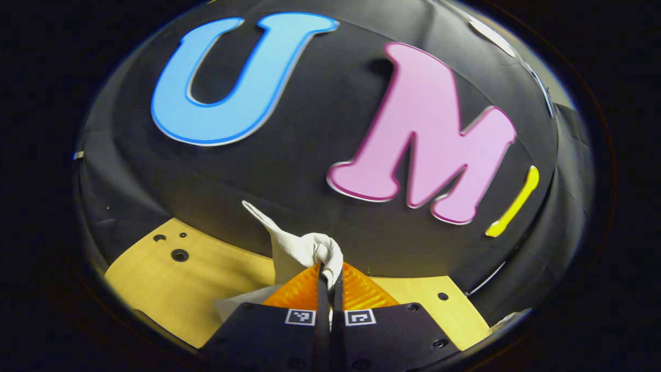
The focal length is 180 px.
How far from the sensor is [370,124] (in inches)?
9.00

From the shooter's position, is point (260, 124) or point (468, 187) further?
point (468, 187)

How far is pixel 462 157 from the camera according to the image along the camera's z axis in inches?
9.80

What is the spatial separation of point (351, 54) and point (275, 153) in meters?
0.20

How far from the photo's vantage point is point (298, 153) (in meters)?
0.24

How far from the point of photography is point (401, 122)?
0.740 ft

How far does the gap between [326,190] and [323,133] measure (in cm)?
10.2

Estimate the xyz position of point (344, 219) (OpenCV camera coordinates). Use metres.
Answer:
(0.026, 0.070, 0.313)

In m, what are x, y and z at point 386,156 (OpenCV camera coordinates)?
(0.085, -0.052, 0.251)

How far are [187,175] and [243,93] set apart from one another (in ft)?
0.74

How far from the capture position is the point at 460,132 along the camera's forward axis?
22.7cm

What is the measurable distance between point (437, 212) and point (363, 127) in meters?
0.25

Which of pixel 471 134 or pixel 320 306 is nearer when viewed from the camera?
pixel 320 306

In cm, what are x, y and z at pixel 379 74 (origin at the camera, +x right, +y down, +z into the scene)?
(6.9, -17.9, 19.0)

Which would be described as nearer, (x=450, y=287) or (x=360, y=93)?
(x=360, y=93)

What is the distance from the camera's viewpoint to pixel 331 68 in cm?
18.8

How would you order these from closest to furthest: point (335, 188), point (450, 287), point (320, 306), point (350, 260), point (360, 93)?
point (320, 306) < point (360, 93) < point (335, 188) < point (350, 260) < point (450, 287)

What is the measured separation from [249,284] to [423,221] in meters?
0.45

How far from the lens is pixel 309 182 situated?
0.881 ft

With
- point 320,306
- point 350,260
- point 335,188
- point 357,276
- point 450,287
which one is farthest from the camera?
point 450,287

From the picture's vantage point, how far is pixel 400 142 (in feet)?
0.79

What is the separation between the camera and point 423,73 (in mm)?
184

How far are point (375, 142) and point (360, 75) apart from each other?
114mm
